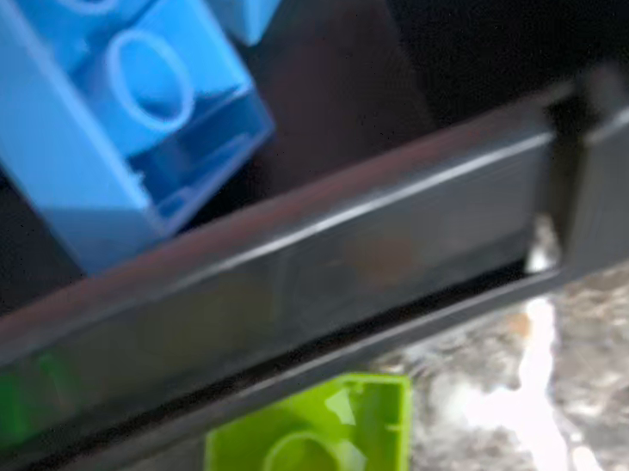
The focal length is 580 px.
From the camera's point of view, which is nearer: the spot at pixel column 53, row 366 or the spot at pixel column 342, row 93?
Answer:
spot at pixel column 53, row 366
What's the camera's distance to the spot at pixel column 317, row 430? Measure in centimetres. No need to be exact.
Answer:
9
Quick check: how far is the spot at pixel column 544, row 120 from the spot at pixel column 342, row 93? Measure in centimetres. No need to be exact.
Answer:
5
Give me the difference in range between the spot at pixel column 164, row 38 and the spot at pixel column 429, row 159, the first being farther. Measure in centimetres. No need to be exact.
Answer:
2
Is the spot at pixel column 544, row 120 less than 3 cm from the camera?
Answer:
nope
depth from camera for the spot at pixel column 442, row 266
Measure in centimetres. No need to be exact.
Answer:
7
